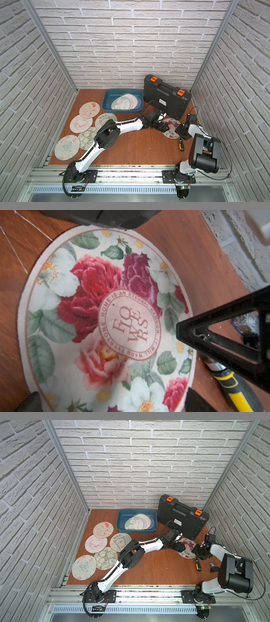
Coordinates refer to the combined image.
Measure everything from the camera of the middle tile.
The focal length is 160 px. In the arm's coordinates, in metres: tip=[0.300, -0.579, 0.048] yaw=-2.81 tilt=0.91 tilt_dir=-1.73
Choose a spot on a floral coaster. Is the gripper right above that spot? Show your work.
Floral coaster: at (87, 286)
Going straight down, the gripper lands at: (95, 388)
Offset right in the image ≈ -0.011 m
Offset up in the image ≈ 0.073 m
Image right, in the arm's axes = (cos(yaw), sin(yaw)) = (cos(-2.81), sin(-2.81)) = (-0.946, -0.326)
Image up, in the arm's axes = (-sin(yaw), cos(yaw)) = (0.326, -0.946)
Move = offset right × image right + offset up × image up = -0.011 × (-0.946, -0.326) + 0.073 × (0.326, -0.946) = (0.034, -0.065) m
New position = tip + move = (0.300, -0.579) + (0.034, -0.065) = (0.334, -0.644) m
Length of the move = √(0.034² + (-0.065)²) = 0.073 m
Lined up (within 0.02 m)? 0.073 ≥ 0.02, so no
